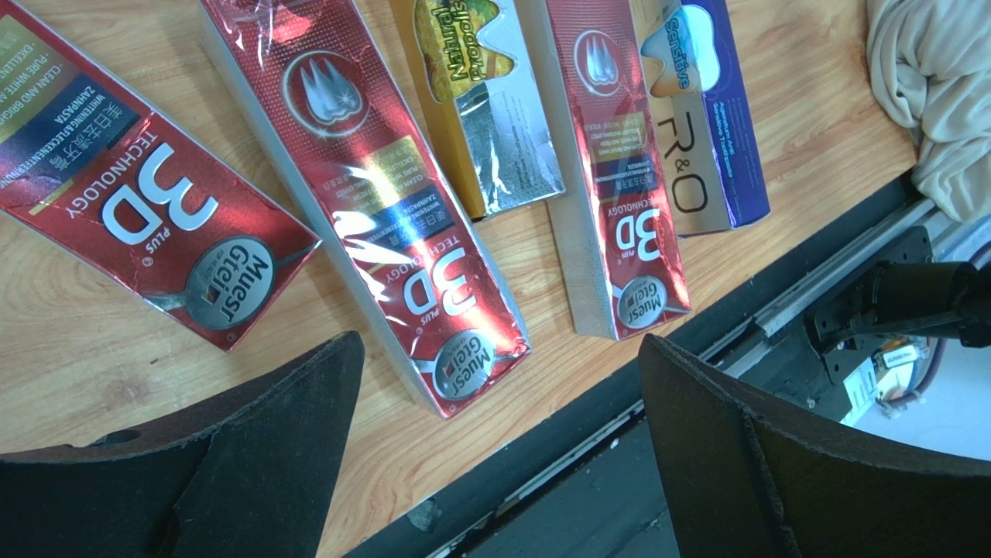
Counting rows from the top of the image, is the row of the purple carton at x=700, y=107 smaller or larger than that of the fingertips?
Smaller.

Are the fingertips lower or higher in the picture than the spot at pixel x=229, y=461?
Higher.

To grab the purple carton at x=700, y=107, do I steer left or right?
Right.

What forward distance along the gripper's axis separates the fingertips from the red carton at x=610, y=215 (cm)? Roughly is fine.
12cm.

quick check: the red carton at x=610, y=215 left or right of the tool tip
Right.

